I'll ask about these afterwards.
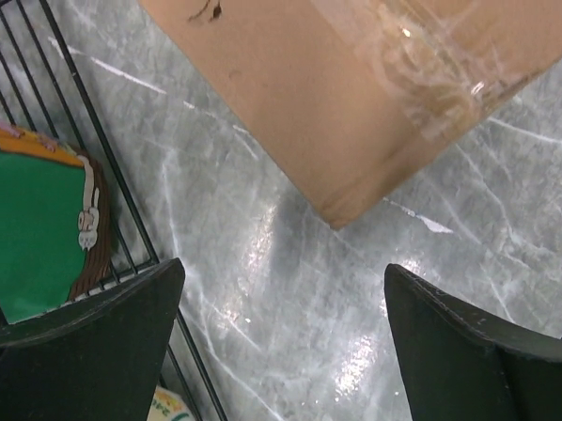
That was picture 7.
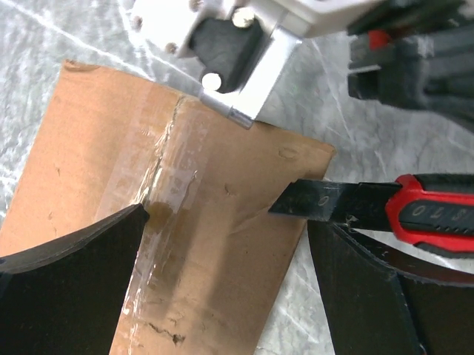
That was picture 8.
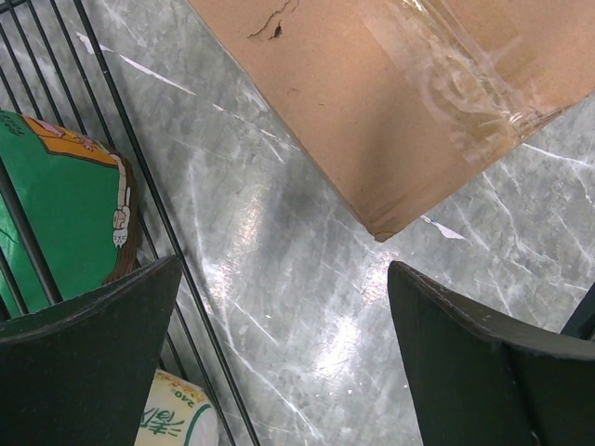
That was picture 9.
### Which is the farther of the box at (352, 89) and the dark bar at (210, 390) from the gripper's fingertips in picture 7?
The dark bar

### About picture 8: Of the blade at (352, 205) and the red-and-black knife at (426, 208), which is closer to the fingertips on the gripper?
The blade

